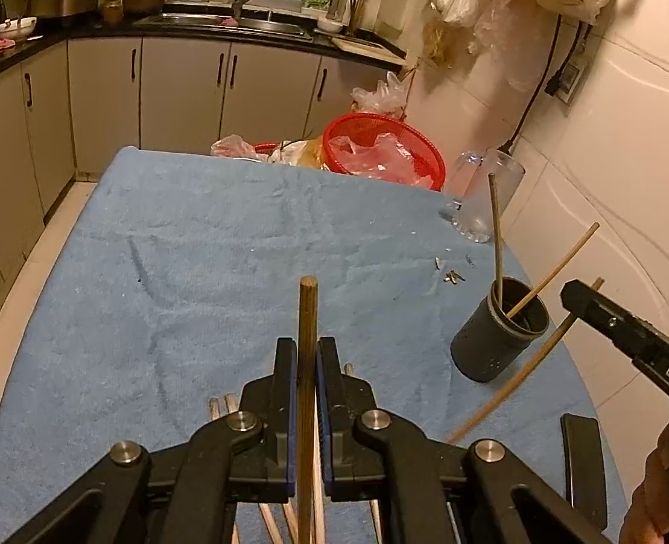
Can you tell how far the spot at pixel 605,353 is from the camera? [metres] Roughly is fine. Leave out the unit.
0.50
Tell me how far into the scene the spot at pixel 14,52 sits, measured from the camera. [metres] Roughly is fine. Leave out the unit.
0.69
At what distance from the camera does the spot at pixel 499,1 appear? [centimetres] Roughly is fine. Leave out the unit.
56
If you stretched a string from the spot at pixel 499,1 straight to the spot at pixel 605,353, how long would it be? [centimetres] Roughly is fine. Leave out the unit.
70
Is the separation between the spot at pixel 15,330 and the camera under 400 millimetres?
no
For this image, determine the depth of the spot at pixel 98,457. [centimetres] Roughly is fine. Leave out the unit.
23
